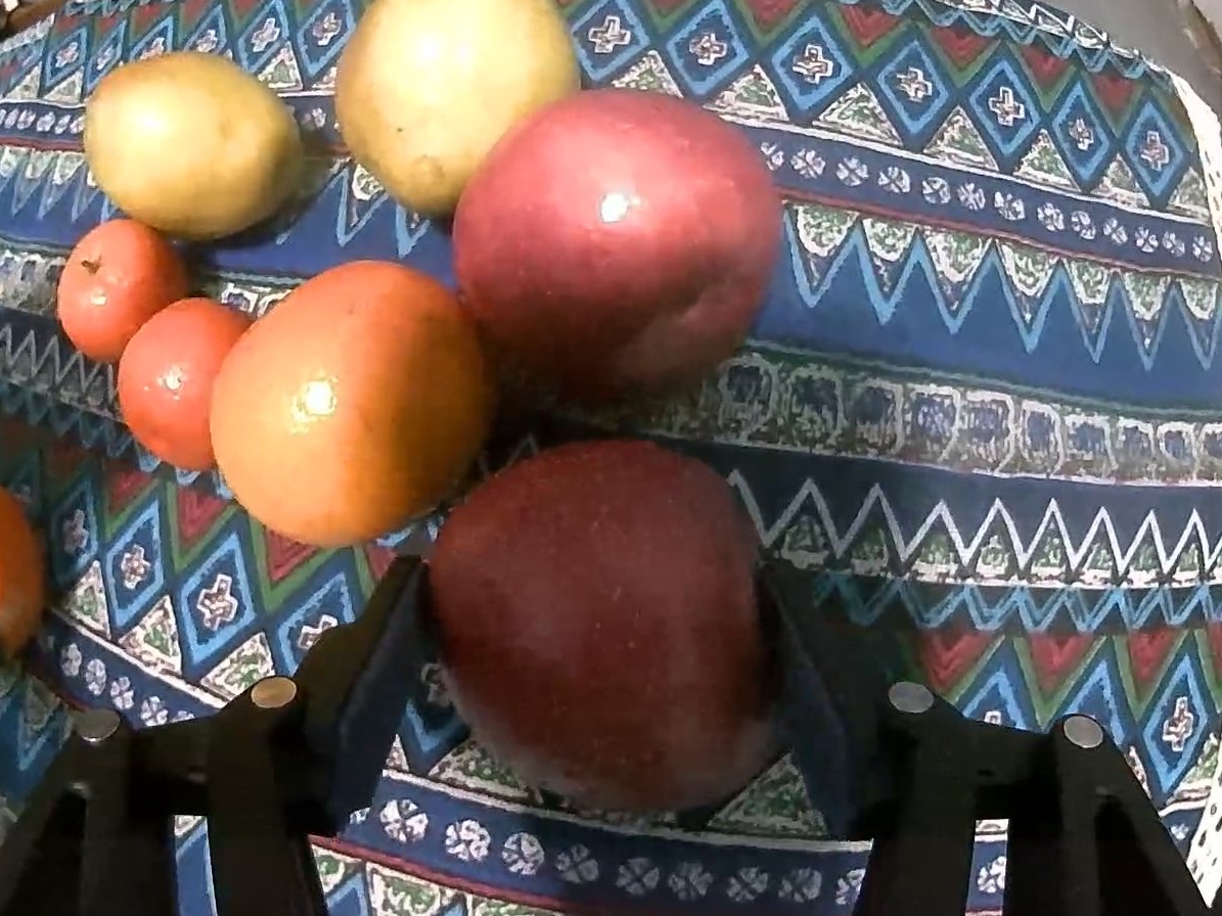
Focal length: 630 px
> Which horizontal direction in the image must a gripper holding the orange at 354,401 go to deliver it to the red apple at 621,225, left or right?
Right
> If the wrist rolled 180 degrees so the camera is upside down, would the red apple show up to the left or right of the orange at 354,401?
Left
